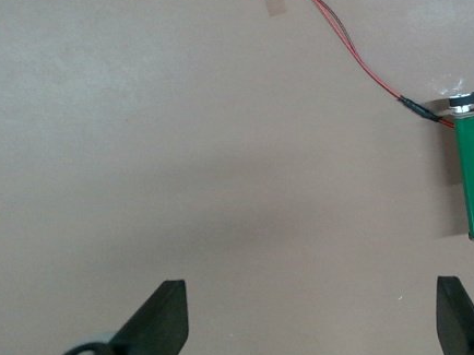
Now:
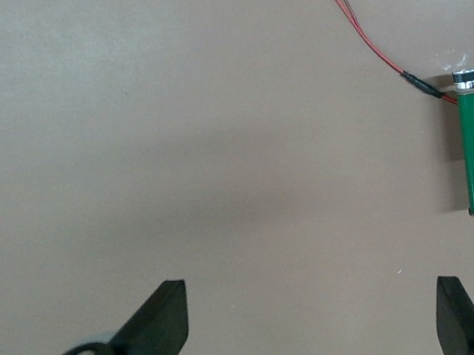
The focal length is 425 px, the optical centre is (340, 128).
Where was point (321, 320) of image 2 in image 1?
[321, 349]
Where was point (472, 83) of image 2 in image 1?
[468, 107]
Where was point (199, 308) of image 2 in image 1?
[197, 337]
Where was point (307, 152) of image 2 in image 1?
[306, 177]
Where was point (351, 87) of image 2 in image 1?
[349, 112]
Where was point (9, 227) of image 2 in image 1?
[7, 255]
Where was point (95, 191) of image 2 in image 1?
[95, 218]
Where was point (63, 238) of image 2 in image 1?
[62, 266]
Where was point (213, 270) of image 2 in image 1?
[212, 297]
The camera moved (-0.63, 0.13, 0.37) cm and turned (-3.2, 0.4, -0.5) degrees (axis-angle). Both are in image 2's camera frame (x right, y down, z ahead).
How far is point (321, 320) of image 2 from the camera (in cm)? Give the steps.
Same point in image 1: (321, 349)
Lens distortion: small
Without the rotation = (321, 349) rotated by (3.2, -0.4, 0.5) degrees = (317, 320)
Shift in x = 317 - 321 = -4 px, too small to triangulate
Depth: about 62.4 cm
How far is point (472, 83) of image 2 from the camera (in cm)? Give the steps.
Same point in image 1: (468, 107)
Lens distortion: small
Without the rotation = (468, 107) rotated by (3.2, -0.4, 0.5) degrees = (466, 84)
Shift in x = 466 - 472 = -6 px, too small to triangulate
Depth: about 49.0 cm
